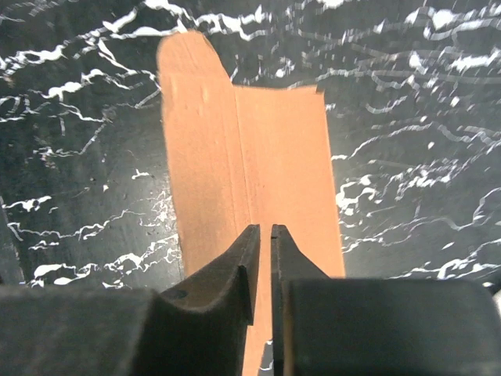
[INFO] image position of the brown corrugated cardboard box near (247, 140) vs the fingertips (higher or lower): higher
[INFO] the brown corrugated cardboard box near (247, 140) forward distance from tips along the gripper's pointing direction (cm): 15.8
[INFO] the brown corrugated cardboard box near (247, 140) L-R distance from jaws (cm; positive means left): 2.2
